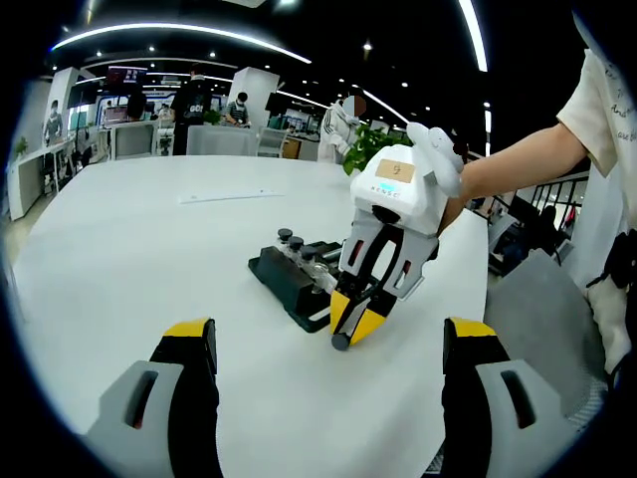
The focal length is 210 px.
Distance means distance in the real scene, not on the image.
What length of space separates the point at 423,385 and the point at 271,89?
5.447m

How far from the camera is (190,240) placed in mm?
286

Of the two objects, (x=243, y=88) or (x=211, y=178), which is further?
(x=243, y=88)

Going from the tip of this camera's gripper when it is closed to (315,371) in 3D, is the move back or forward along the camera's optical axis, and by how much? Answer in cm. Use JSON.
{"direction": "forward", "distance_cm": 4.7}

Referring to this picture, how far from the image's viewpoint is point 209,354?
72 mm

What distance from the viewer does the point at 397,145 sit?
13.9 cm

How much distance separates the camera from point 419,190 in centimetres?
12.2

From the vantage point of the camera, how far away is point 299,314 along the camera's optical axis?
21.6cm

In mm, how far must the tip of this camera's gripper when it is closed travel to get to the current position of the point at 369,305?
80

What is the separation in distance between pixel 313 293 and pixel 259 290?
7.1 centimetres

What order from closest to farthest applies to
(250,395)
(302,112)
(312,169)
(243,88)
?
(250,395), (312,169), (243,88), (302,112)

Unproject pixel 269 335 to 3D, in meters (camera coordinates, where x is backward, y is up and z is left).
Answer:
(-0.188, -0.105, 0.057)

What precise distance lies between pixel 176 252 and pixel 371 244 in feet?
0.879

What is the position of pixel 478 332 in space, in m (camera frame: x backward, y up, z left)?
(-0.074, -0.050, -0.075)

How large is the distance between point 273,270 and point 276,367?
4.29 inches

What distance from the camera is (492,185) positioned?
18.3 centimetres

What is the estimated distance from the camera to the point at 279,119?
3.358 metres

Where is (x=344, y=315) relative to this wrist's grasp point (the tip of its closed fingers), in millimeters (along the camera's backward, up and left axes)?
(-84, -27, -16)

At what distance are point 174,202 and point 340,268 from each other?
40.5 cm

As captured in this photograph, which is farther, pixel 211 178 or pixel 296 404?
pixel 211 178

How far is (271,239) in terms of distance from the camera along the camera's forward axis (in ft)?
1.176

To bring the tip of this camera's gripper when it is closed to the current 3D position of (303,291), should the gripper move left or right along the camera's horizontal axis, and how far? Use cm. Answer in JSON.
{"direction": "left", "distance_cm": 2.6}

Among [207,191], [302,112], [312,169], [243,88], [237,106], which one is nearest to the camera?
[207,191]

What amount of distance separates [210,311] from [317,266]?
12.9 cm

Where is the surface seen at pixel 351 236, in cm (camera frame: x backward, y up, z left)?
(-20.7, -0.6, -2.6)

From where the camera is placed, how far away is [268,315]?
211 millimetres
